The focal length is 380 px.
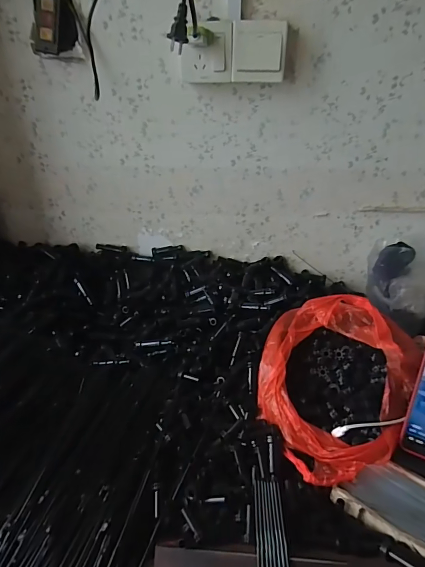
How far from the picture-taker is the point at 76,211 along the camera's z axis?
833 mm

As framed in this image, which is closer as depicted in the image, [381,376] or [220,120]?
[381,376]

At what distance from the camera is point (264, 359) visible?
23.07 inches

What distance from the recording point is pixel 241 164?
738 mm

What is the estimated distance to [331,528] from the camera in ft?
1.447

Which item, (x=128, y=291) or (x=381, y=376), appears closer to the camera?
(x=381, y=376)

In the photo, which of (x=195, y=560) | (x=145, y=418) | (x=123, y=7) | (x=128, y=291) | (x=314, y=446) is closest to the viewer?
(x=195, y=560)

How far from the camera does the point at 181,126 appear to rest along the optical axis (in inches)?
28.29

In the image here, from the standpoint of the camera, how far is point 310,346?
2.054 ft

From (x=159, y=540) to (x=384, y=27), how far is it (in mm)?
795

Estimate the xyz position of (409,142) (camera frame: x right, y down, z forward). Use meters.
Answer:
(0.359, -0.256, 0.682)

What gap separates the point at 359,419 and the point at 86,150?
688mm

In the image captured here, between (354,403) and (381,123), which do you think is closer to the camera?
(354,403)

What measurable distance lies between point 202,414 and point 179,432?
43 millimetres

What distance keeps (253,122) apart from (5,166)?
0.517m

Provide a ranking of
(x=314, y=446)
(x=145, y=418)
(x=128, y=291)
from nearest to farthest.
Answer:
(x=314, y=446) < (x=145, y=418) < (x=128, y=291)

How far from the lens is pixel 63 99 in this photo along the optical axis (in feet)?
2.330

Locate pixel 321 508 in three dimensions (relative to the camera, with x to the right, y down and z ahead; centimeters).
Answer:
(13.3, 27.4, 45.8)

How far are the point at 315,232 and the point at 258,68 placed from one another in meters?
0.335

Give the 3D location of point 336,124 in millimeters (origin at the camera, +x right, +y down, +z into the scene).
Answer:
(226, -288, 683)

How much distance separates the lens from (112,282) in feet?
2.627

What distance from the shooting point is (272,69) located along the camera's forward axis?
0.613m

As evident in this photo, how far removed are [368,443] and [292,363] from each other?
16.3 centimetres
